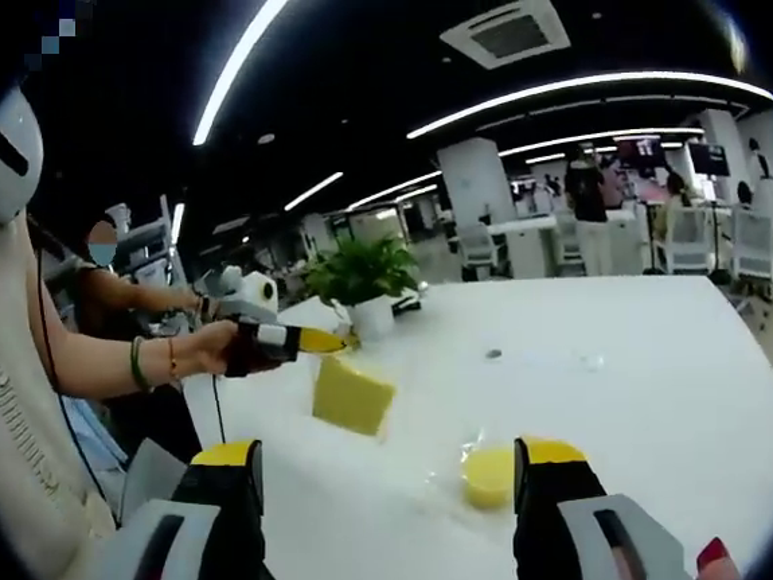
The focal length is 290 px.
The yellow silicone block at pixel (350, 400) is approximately 83 millimeters in width.
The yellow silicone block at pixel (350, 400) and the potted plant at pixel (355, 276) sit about 589 millimeters from each other.
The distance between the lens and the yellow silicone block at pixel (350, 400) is 303 millimeters.
